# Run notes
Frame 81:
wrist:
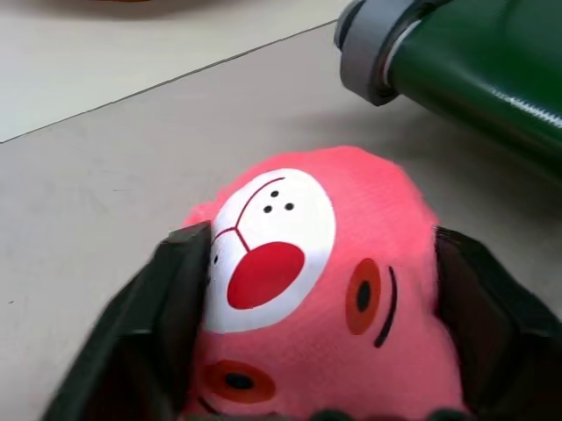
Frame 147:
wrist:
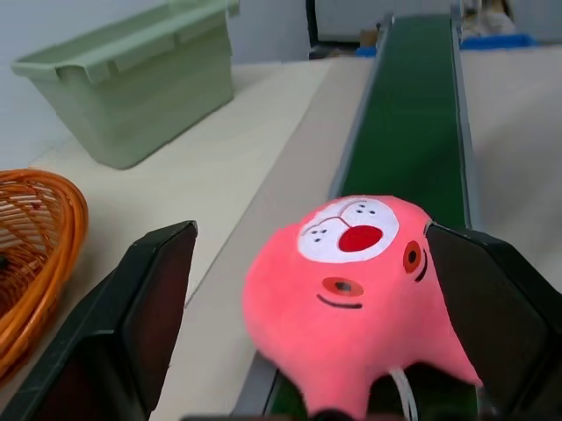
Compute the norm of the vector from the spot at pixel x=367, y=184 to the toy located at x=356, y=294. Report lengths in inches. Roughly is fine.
5 inches
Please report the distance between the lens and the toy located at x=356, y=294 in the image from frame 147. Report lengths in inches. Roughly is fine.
5 inches
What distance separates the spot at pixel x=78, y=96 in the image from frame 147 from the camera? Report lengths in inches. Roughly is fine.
17 inches
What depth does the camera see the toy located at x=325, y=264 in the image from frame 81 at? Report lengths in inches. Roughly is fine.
3 inches
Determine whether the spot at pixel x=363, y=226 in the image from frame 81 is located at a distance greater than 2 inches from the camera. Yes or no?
Yes
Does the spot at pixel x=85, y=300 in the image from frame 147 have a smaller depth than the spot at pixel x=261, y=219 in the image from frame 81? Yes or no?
Yes
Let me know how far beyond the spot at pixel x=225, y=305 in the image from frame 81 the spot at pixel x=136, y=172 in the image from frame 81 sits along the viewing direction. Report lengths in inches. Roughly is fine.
3 inches
